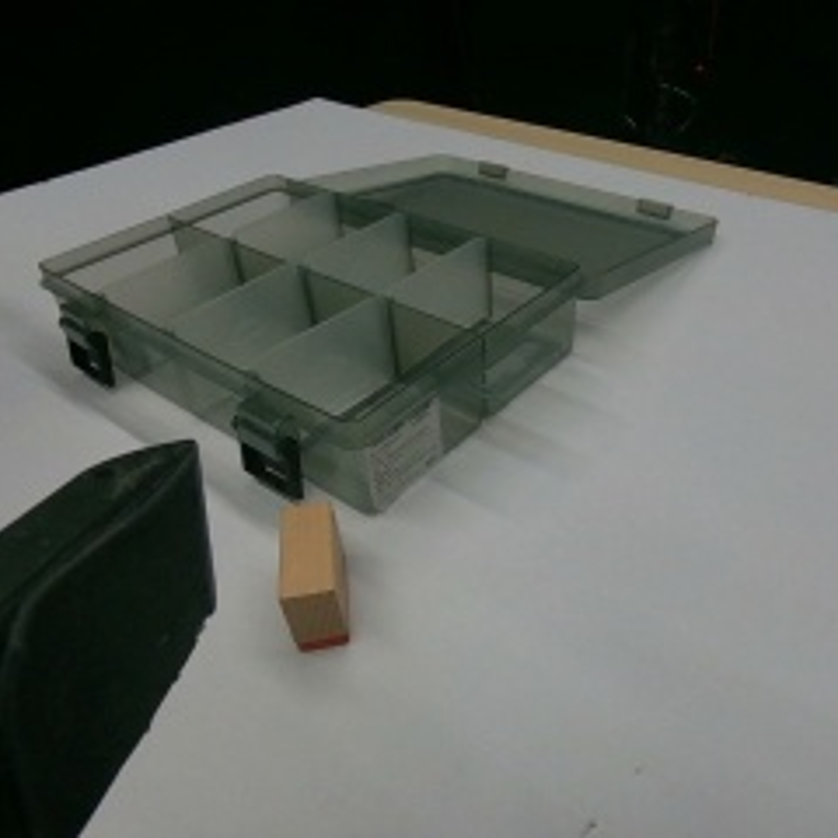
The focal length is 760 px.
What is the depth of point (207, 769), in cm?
18.7
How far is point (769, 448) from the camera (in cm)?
27.8
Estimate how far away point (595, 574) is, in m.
0.234
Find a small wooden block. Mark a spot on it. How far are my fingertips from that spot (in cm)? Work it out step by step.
Where the fingertips would meet: pixel (568, 462), depth ≈ 11.2 cm
Small wooden block: pixel (312, 556), depth ≈ 20.9 cm
Ahead = object depth - fingertip depth = 20.9 - 11.2 = 9.7 cm
Right of the fingertips ≈ -6.3 cm
Down from the fingertips ≈ 3.2 cm
Straight-line distance = √(ahead² + right² + down²) = √(9.7² + (-6.3)² + 3.2²) = 12.0 cm
